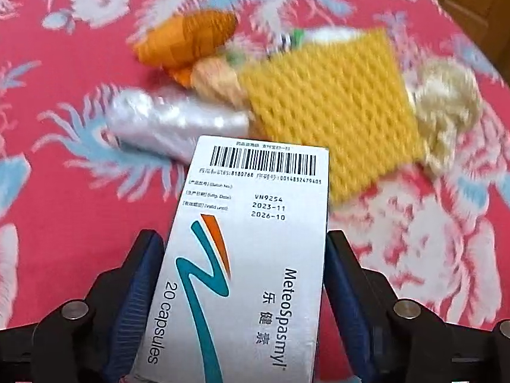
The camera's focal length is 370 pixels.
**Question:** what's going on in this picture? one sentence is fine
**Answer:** a white medicine box sits between two dark gripper fingers over a red floral cloth, with a yellow textured cloth, something orange and some shiny plastic behind it.

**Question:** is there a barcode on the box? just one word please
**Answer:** yes

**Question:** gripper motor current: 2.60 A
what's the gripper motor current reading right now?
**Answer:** the gripper motor current is 2.60 A.

**Question:** Which has more distance from the camera: the red floral table at (16, 94) or the silvery plastic wrap at (170, 121)?
**Answer:** The red floral table.

**Question:** I'm wondering whether the object at (188, 37) is less wide than 23 mm. Reply YES or NO.
**Answer:** NO.

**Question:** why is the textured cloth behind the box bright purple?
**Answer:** it isn't purple, the textured cloth is yellow.

